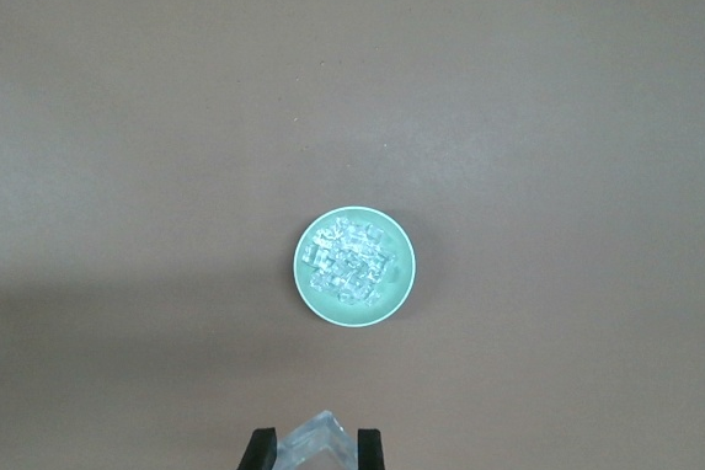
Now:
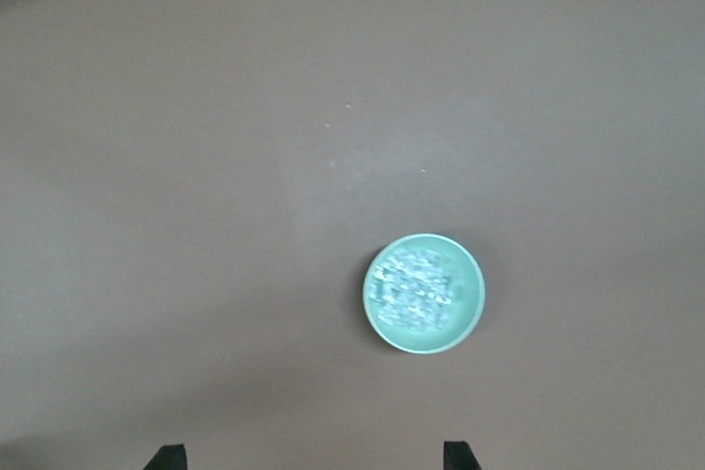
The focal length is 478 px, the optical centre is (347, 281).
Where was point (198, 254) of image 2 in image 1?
[147, 182]
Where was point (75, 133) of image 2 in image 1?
[46, 36]
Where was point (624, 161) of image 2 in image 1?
[592, 178]
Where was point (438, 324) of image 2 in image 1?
[367, 300]
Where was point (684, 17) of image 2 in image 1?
[688, 41]
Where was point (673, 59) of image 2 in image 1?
[666, 83]
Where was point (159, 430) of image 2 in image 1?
[81, 345]
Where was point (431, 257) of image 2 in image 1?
[373, 233]
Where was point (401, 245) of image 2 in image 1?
[344, 215]
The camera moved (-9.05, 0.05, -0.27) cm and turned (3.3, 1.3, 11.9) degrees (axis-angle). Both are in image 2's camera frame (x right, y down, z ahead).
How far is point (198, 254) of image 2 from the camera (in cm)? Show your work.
Match in image 1: (147, 182)
Lens distortion: small
Without the rotation = (147, 182) rotated by (-3.3, -1.3, -11.9) degrees = (122, 254)
Shift in x = 122 - 198 = -76 px
Pixels from centre = 122 - 347 = -225 px
Depth = (focal length × move right - pixels from centre × move ahead) / shift = (478 × (-9.05) - (-225) × (-0.27)) / (-76) = (-4325.9 - 60.75) / (-76) = -4386.65 / (-76) = 57.7 cm
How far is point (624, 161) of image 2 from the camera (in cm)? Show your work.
Match in image 1: (592, 178)
Lens distortion: small
Without the rotation = (592, 178) rotated by (-3.3, -1.3, -11.9) degrees = (552, 161)
Shift in x = 552 - 624 = -72 px
Pixels from centre = 552 - 347 = 205 px
Depth = (focal length × move right - pixels from centre × move ahead) / shift = (478 × (-9.05) - 205 × (-0.27)) / (-72) = (-4325.9 - (-55.35)) / (-72) = -4270.55 / (-72) = 59.3 cm
